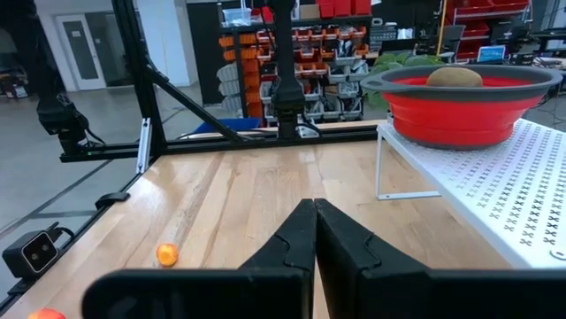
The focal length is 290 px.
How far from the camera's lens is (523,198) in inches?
9.57

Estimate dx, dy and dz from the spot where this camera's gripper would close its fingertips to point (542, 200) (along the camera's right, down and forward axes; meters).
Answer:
(0.209, 0.015, 0.129)

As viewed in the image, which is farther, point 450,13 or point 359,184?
point 450,13

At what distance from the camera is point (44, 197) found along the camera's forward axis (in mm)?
2393

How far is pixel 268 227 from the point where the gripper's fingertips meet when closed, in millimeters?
363

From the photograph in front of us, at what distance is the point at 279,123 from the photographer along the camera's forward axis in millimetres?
783

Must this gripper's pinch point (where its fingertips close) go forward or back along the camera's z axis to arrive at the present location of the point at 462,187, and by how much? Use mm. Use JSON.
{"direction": "forward", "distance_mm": 159}

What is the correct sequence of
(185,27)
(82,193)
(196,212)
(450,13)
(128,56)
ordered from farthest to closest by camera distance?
(185,27), (450,13), (82,193), (128,56), (196,212)

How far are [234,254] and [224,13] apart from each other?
2.745 m

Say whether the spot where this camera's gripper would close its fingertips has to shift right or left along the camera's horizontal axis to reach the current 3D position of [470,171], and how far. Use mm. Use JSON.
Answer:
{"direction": "right", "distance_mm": 185}

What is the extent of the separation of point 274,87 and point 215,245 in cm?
47.9

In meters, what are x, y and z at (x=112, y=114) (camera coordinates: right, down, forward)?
(-2.494, -0.671, 4.112)

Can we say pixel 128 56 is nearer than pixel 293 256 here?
No

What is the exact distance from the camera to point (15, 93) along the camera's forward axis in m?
4.688

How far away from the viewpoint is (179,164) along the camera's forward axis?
0.725m

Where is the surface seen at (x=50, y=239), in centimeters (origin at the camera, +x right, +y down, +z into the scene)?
(-34.1, 11.5, 41.1)

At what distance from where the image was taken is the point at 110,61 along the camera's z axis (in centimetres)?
508.6

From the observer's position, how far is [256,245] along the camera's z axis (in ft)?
1.380

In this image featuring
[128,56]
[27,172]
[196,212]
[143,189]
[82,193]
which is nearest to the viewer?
[196,212]

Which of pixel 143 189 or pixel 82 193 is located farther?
pixel 82 193

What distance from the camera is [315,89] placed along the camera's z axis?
2363 millimetres

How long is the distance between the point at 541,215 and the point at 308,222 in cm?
24.1

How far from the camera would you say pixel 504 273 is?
34 mm

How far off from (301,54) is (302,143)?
169.8cm

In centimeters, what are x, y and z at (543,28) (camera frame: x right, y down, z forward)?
(415.2, -210.9, 450.7)

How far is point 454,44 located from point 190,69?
13.811 ft

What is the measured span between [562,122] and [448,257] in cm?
392.4
